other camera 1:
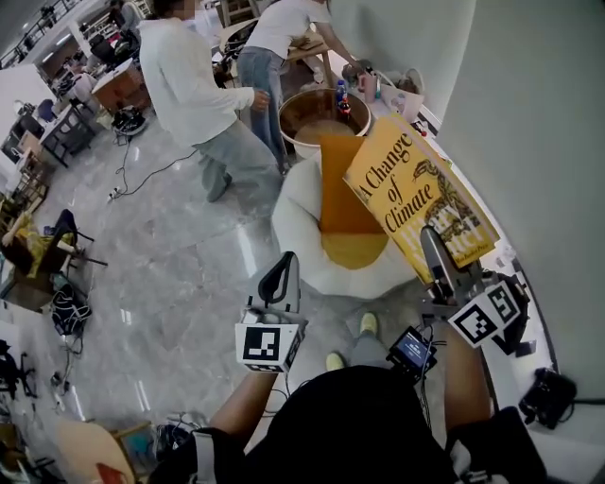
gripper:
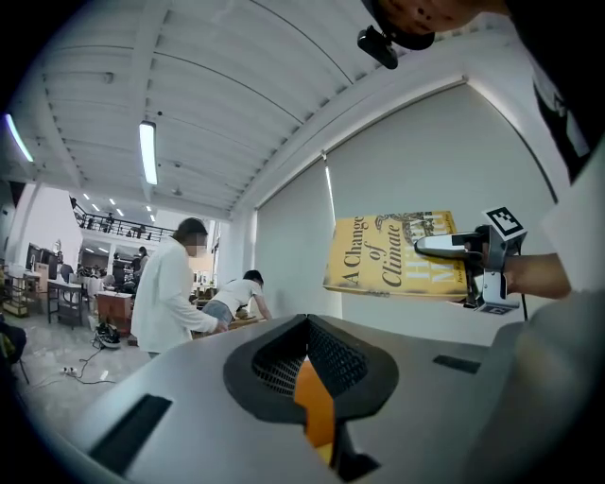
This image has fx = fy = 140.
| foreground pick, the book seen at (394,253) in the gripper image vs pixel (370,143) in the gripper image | The book seen at (394,253) in the gripper image. |
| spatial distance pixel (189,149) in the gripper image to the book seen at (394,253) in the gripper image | 248.1 centimetres. |
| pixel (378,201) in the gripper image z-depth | 104.7 centimetres. |
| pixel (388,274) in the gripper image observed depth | 22.1 centimetres. |
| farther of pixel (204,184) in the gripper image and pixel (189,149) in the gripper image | Pixel (204,184) in the gripper image. |
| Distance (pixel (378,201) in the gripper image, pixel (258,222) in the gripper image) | 202.8 centimetres. |
